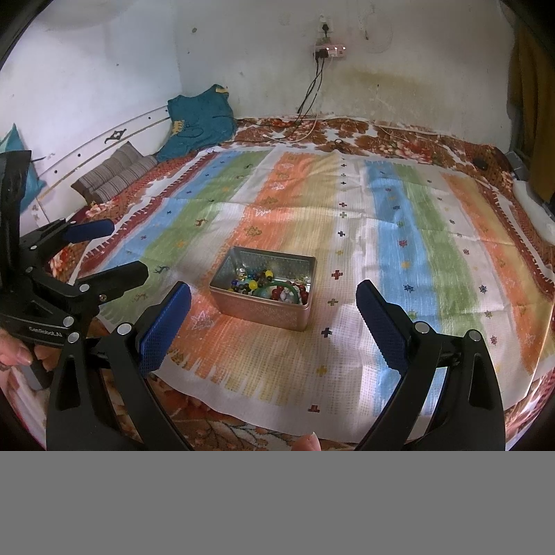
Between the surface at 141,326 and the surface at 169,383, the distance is 221 mm.
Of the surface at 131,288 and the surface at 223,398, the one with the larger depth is the surface at 223,398.
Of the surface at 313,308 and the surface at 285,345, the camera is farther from the surface at 313,308.
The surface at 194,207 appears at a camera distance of 548 mm.
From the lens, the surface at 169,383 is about 195 mm away.
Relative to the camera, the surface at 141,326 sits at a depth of 69 mm.
